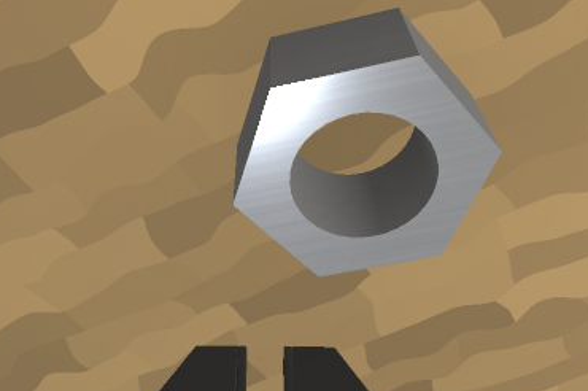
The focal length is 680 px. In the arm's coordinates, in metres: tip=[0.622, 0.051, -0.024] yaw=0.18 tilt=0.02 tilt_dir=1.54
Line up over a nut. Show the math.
Nut: pixel (380, 197)
Going straight down, the gripper lands at: (265, 194)
Error right in the picture ≈ 0.021 m
Error up in the picture ≈ 0.006 m
Picture right, in the arm's axes = (cos(yaw), sin(yaw)) = (cos(0.18), sin(0.18)) = (0.984, 0.179)
Picture up, in the arm's axes = (-sin(yaw), cos(yaw)) = (-0.179, 0.984)
Move = error right · picture right + error up · picture up = 0.021 · (0.984, 0.179) + 0.006 · (-0.179, 0.984) = (0.020, 0.010) m
Goal = tip + move = (0.622, 0.051) + (0.020, 0.010) = (0.642, 0.061) m
Length of the move = √(0.020² + 0.010²) = 0.022 m
Lined up before the move (within 0.02 m)? 0.022 ≥ 0.02, so no
